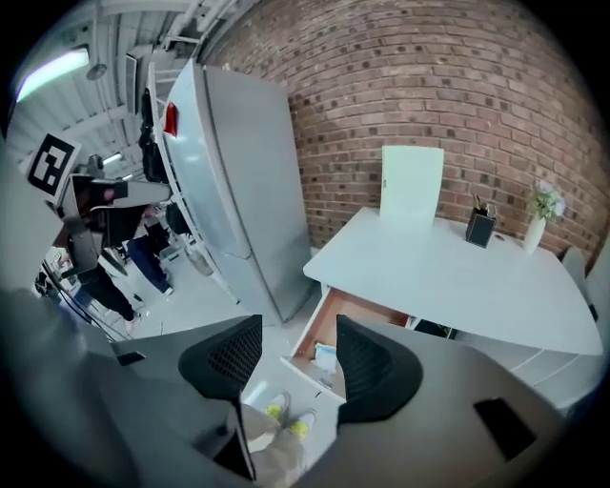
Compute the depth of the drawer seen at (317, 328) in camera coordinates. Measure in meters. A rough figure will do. 0.49 m
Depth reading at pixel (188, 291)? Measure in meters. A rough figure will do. 1.48 m
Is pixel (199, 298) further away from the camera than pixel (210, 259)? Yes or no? yes
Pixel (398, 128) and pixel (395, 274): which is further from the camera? pixel (398, 128)
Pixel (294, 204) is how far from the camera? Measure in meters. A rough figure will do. 0.85 m
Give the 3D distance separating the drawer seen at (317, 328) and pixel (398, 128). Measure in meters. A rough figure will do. 0.91 m
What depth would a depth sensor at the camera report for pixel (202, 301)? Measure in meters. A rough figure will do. 1.33 m
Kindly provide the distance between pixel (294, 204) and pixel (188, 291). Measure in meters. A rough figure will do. 1.75 m
